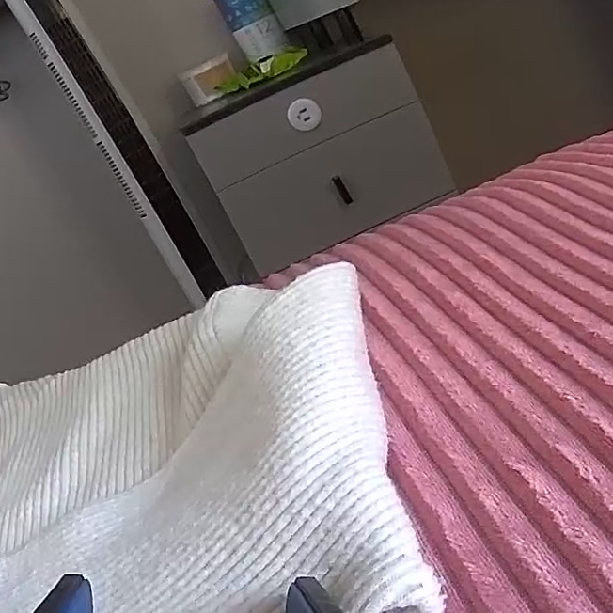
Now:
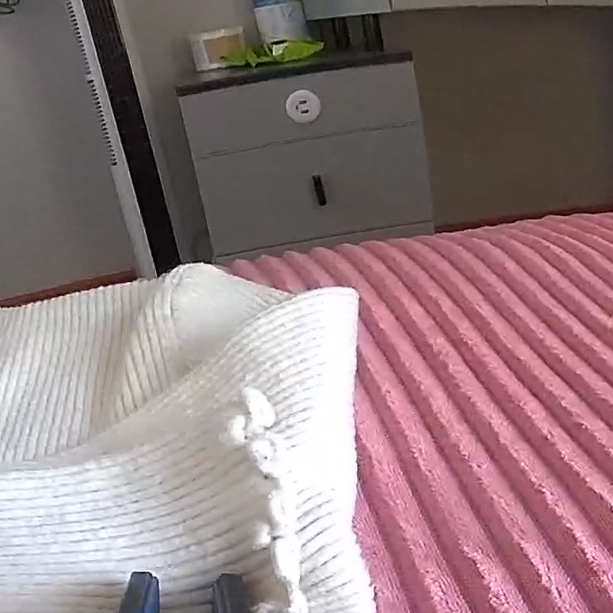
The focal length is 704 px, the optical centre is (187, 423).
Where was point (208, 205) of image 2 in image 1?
[242, 232]
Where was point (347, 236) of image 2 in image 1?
[374, 227]
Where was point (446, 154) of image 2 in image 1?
[452, 122]
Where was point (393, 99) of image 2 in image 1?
[385, 84]
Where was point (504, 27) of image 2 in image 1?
out of view
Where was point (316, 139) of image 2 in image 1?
[325, 142]
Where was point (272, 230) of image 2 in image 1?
[309, 241]
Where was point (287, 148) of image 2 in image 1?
[300, 158]
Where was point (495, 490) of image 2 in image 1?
[525, 408]
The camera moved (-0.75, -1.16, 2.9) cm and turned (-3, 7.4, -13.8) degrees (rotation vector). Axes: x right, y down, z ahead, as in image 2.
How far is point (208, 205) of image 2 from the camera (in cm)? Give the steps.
In image 1: (242, 232)
Lens distortion: too large to triangulate
Estimated depth ≈ 113.7 cm
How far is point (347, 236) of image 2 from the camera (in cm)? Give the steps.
In image 1: (374, 227)
Lens distortion: too large to triangulate
Estimated depth ≈ 115.5 cm
